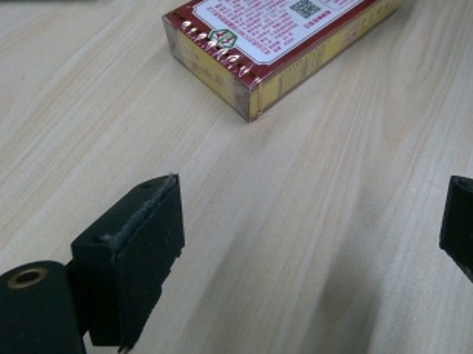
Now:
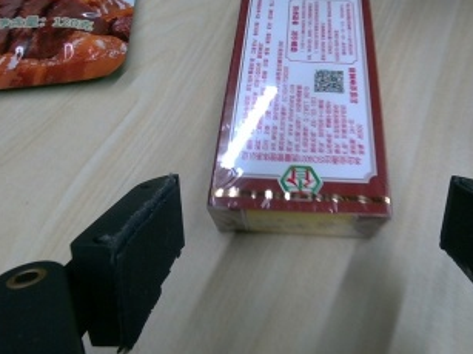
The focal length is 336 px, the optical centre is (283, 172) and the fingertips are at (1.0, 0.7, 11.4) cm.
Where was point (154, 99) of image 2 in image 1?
[134, 11]
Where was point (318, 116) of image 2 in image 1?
[274, 19]
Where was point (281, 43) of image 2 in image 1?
out of view
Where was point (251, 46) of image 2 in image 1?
out of view
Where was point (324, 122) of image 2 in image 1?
[274, 24]
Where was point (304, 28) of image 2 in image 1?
out of view
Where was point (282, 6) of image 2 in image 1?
out of view
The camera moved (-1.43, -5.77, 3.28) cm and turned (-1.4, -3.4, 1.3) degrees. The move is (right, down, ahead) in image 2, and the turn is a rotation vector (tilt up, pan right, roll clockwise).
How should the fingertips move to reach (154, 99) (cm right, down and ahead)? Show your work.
Match in image 1: (134, 11)
Lens distortion: small
Corrected for the turn = (134, 11) rotated by (1.4, 3.4, -1.3) degrees = (152, 8)
Shift in y = 8 - 99 = -91 px
Pixels from centre = 8 - 172 = -164 px
Depth = (focal length · move down - pixels from centre · move ahead) / shift = (336 · (-5.77) - (-164) · 3.28) / (-91) = (-1938.72 - (-537.92)) / (-91) = -1400.8 / (-91) = 15.4 cm
Right of the camera = (x - centre x) · depth / focal length = (154 - 283) · 15.4 / 336 = -5.9 cm
Down from the camera = (y - centre y) · depth / focal length = (99 - 172) · 15.4 / 336 = -3.3 cm
From the fingertips = (right, down, depth) - fingertips = (-5.9, -3.3, 15.4) - (1.0, 0.7, 11.4) = (-6.9, -4.0, 4.0) cm
Would closing now pinch that exact spot? no
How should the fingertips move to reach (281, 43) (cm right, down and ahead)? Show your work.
Match in image 1: out of view, so can't triangulate
Depth ≈ 13.6 cm
Right of the camera = (x - centre x) · depth / focal length = (281 - 283) · 13.6 / 336 = -0.1 cm
Down from the camera = (y - centre y) · depth / focal length = (43 - 172) · 13.6 / 336 = -5.2 cm
From the fingertips = (right, down, depth) - fingertips = (-0.1, -5.2, 13.6) - (1.0, 0.7, 11.4) = (-1.1, -5.9, 2.2) cm
Would closing now pinch that exact spot? no
